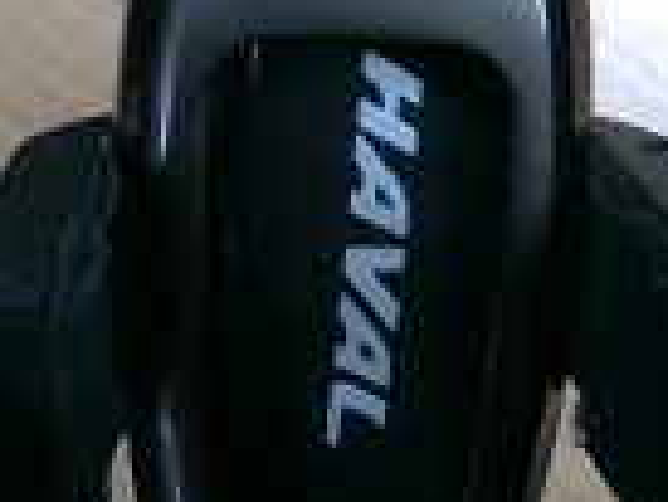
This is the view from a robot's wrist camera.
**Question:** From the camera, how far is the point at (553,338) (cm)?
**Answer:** 9.4

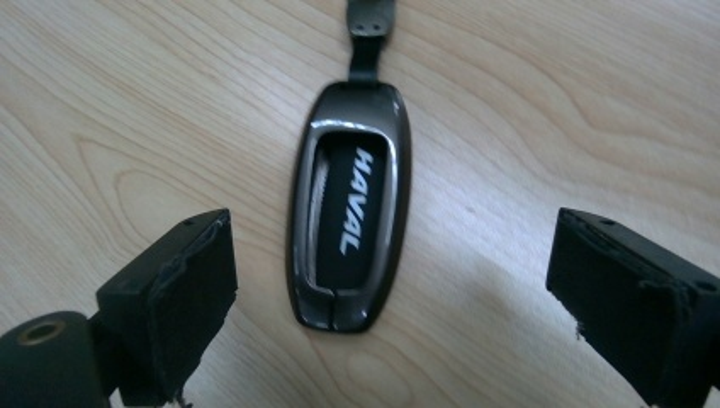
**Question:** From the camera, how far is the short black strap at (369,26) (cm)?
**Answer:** 15.0

